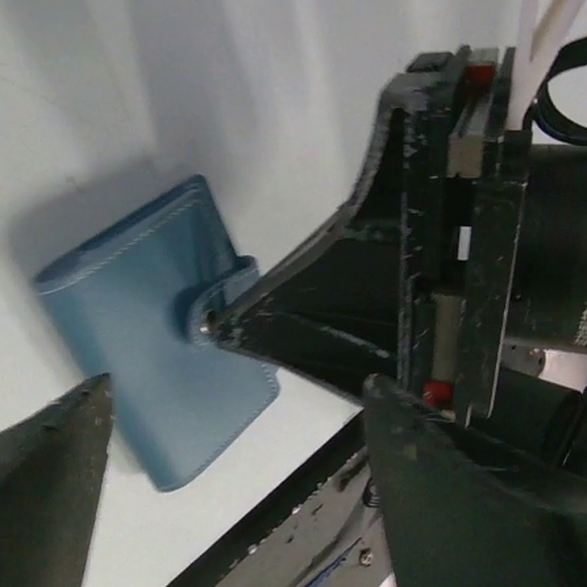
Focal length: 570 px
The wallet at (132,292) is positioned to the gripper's left.
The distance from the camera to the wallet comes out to 201 mm.
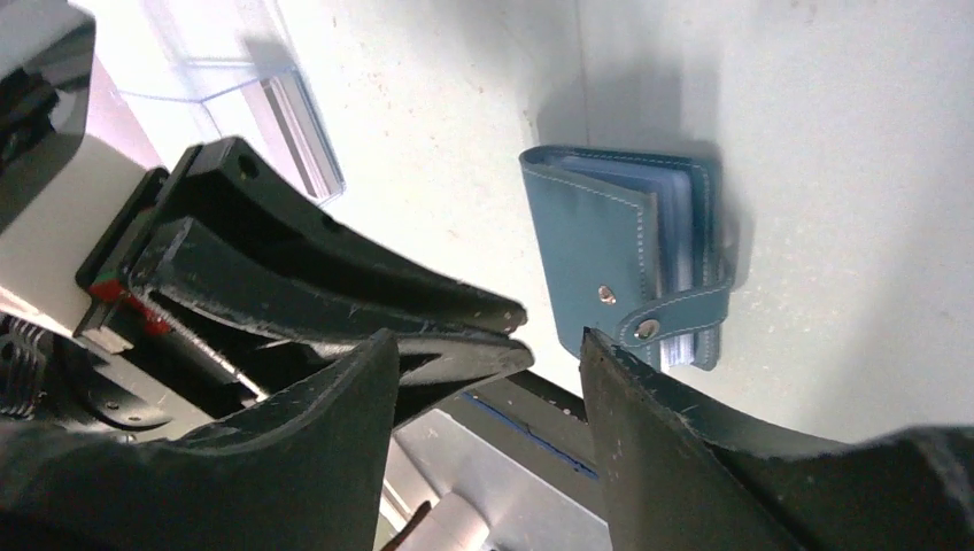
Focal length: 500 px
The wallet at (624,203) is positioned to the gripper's right.
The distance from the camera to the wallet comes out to 177 mm.
